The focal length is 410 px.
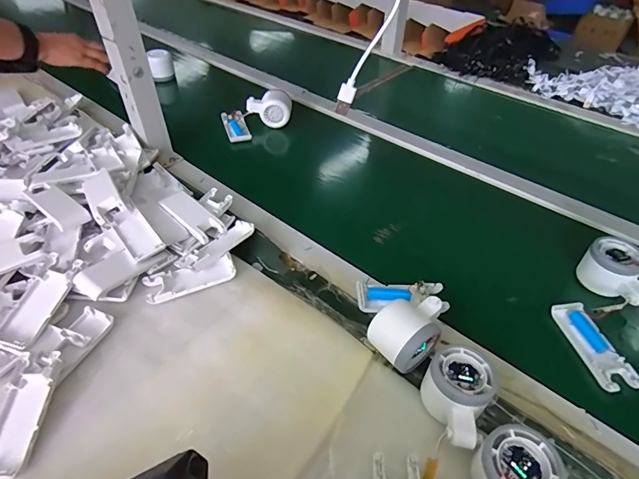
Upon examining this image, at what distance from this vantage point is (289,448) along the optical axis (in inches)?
14.20

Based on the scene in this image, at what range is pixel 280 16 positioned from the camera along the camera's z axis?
140.7 centimetres

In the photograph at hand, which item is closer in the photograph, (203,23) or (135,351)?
(135,351)

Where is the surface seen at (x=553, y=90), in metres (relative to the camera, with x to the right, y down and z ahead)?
(0.523, -0.334, 0.905)

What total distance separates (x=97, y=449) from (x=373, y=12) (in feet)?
3.97

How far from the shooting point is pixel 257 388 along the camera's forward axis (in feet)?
1.30

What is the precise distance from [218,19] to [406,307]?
163.9 cm

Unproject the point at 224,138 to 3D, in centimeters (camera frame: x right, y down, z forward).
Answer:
(-17.1, -18.2, 73.5)

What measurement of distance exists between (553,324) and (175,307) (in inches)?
17.13

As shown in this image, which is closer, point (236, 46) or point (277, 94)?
point (277, 94)

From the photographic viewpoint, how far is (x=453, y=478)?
34.0cm

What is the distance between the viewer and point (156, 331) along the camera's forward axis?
439mm

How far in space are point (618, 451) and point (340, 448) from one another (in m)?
0.25

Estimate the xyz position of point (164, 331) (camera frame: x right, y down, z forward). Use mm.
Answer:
(-166, 98, 438)

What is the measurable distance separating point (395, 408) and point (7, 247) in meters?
0.45

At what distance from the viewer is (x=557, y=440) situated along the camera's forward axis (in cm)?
36.9

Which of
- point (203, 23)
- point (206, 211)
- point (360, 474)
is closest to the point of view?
point (360, 474)

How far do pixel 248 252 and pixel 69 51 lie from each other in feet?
1.85

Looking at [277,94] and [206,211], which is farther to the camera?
[277,94]

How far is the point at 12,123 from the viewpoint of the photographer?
611 millimetres

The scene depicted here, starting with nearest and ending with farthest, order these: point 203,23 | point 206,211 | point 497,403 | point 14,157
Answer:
point 497,403
point 206,211
point 14,157
point 203,23

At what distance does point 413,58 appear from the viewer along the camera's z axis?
1.05m

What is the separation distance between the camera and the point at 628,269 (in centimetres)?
47.2
